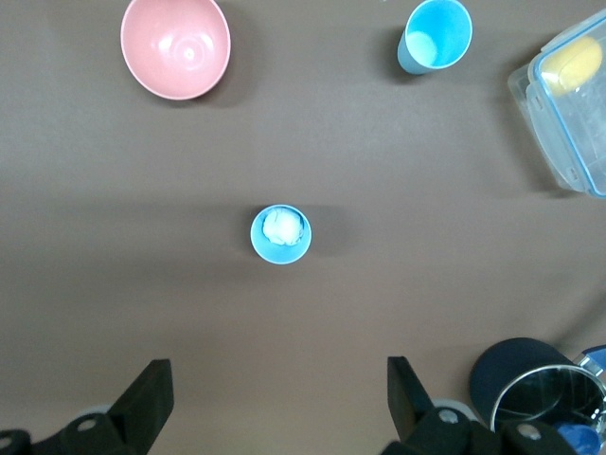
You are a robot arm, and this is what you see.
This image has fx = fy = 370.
The camera is separated from the dark round tin at pixel (530, 380) by 53.4 cm.
The camera is separated from pixel (68, 45) by 49.5 cm.
The camera is separated from pixel (300, 272) by 55.6 cm.
The camera is separated from pixel (586, 136) by 46.6 cm.
The camera is separated from pixel (288, 105) by 51.0 cm.
The camera is separated from pixel (397, 195) by 53.3 cm.
